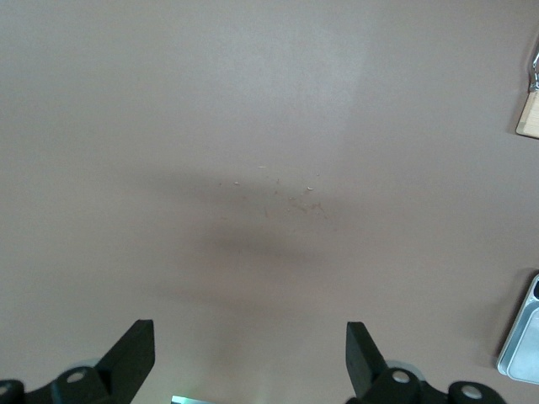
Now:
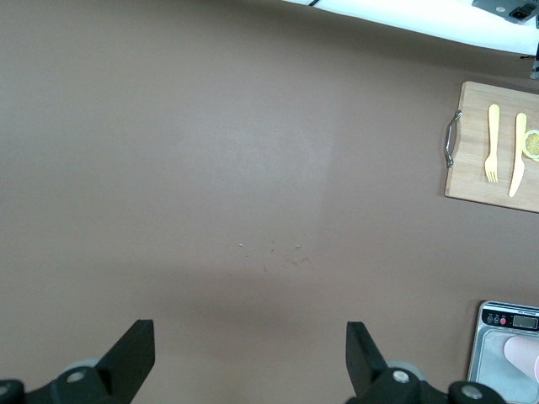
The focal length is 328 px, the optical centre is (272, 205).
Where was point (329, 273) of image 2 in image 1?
[346, 224]
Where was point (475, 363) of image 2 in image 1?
[514, 340]
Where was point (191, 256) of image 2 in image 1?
[177, 193]
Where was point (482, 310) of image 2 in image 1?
[537, 283]
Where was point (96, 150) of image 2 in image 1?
[52, 52]
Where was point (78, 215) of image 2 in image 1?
[41, 137]
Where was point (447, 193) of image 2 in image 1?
[520, 129]
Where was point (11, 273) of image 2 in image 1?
out of view
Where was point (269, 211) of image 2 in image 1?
[275, 143]
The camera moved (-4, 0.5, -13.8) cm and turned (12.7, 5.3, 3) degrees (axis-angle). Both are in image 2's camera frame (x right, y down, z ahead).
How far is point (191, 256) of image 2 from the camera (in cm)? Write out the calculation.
Same point in image 1: (177, 193)
Lens distortion: small
Corrected for the turn = (177, 193) rotated by (-12.7, -5.3, -3) degrees = (142, 273)
Parallax in x = 142 - 191 = -49 px
Pixels from centre = 142 - 272 = -130 px
Depth = (focal length * move right - pixels from centre * move ahead) / parallax = (328 * (-4) - (-130) * (-13.8)) / (-49) = (-1312 - 1794) / (-49) = -3106 / (-49) = 63.4 cm
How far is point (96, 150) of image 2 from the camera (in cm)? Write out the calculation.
Same point in image 1: (52, 52)
Lens distortion: small
Corrected for the turn = (52, 52) rotated by (-12.7, -5.3, -3) degrees = (17, 138)
Parallax in x = 17 - 96 = -79 px
Pixels from centre = 17 - 272 = -255 px
Depth = (focal length * move right - pixels from centre * move ahead) / parallax = (328 * (-4) - (-255) * (-13.8)) / (-79) = (-1312 - 3519) / (-79) = -4831 / (-79) = 61.2 cm
